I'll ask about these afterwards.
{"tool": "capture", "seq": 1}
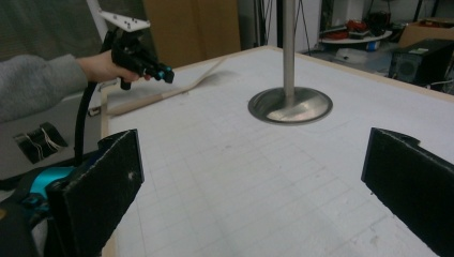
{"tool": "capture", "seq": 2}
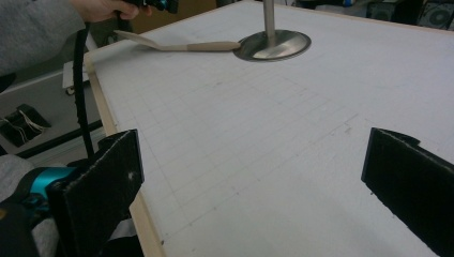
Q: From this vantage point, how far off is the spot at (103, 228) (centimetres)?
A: 6.5 centimetres.
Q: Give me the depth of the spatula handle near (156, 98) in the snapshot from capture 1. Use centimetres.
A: 50.4 centimetres.
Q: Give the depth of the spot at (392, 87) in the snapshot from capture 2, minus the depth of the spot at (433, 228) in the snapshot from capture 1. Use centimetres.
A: 22.0 centimetres.
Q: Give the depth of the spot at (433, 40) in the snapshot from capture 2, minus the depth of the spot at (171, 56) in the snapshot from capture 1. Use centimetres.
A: -166.5 centimetres.
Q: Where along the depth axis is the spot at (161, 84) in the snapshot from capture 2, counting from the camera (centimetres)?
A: 39.6 centimetres.
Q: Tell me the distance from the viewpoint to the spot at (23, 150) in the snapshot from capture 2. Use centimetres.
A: 147.4 centimetres.
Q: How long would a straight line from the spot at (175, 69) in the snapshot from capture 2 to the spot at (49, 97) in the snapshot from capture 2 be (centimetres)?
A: 217.6 centimetres.
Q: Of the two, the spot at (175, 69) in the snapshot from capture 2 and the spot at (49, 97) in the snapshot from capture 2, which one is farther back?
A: The spot at (49, 97) in the snapshot from capture 2.
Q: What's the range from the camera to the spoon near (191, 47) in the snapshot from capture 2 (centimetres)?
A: 48.5 centimetres.
